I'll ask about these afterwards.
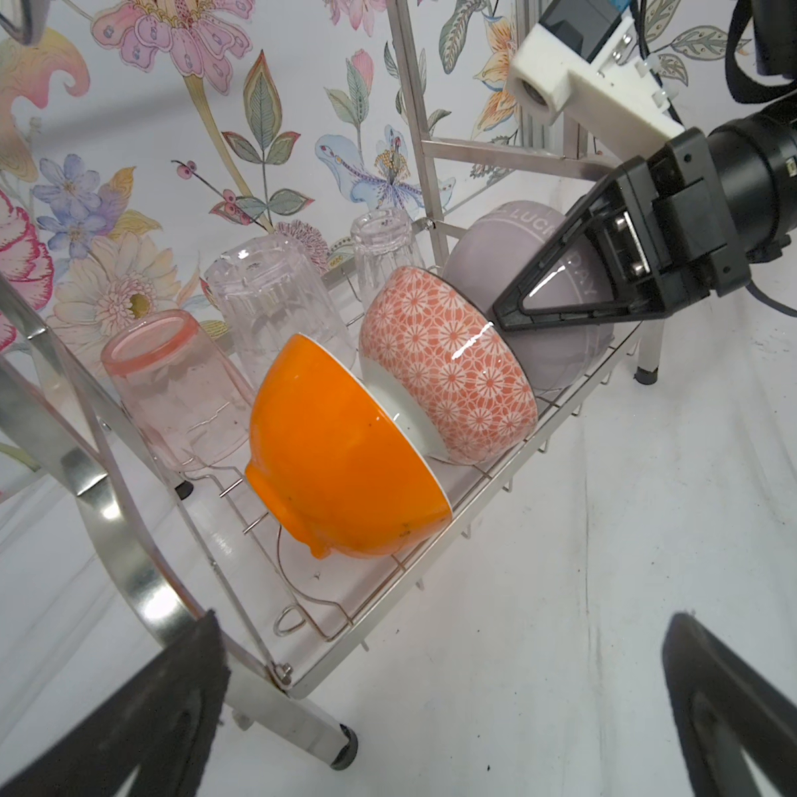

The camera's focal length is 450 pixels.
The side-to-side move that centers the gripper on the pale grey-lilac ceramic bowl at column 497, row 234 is 3 centimetres right.
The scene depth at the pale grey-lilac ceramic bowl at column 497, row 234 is 25 centimetres.
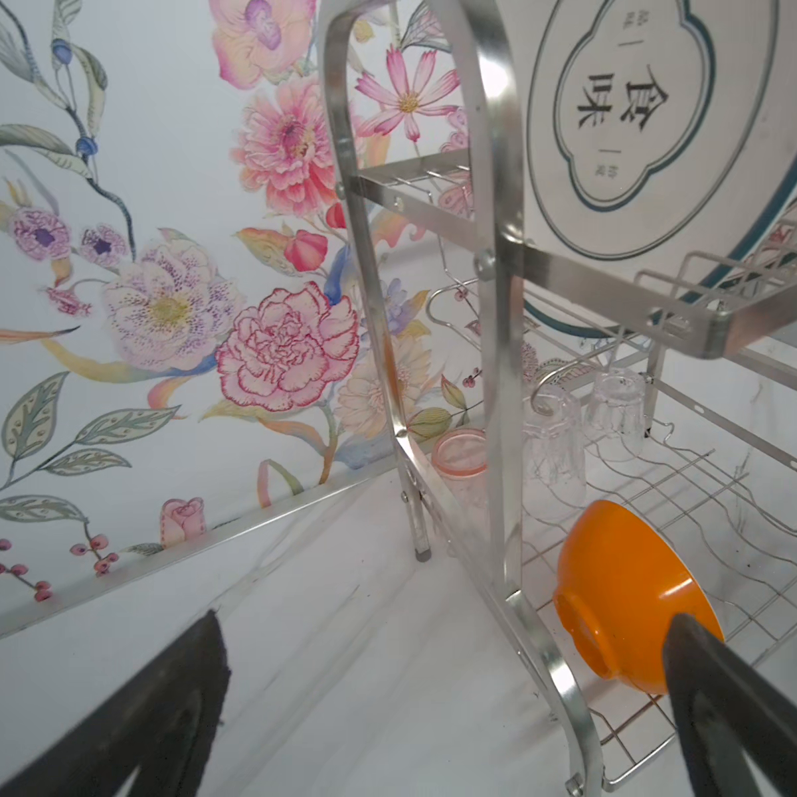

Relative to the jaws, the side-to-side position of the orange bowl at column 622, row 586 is 10 centimetres right.
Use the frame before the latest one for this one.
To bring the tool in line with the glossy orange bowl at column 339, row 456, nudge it left.
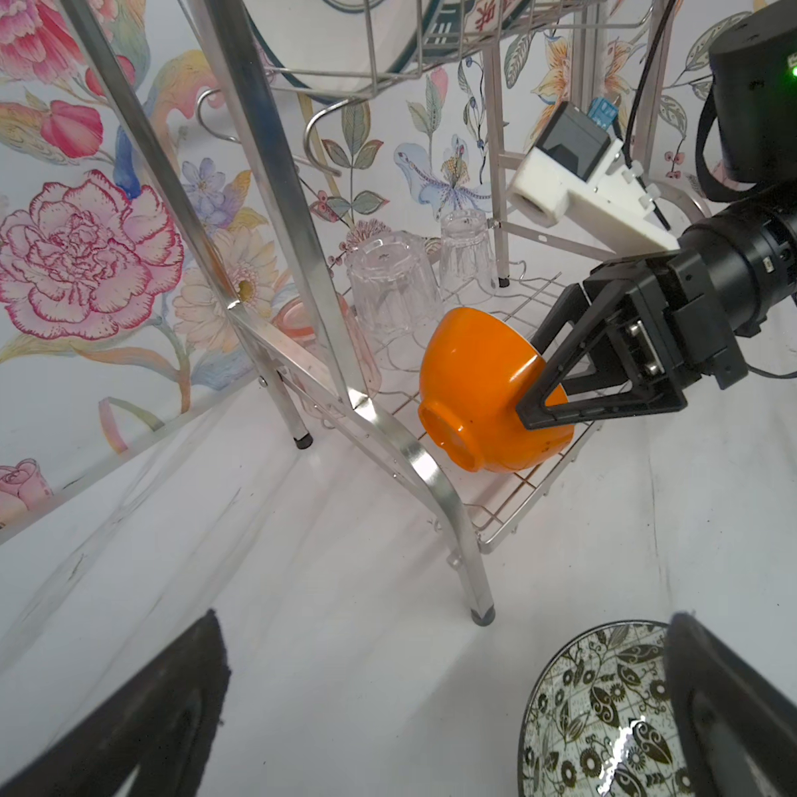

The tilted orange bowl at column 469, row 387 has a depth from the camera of 27 centimetres.
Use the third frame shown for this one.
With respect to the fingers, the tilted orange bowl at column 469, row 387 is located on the right.
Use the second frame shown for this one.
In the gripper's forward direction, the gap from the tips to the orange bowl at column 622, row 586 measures 12 centimetres.
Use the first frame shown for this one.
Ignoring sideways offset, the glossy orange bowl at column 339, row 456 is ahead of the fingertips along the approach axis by 10 centimetres.
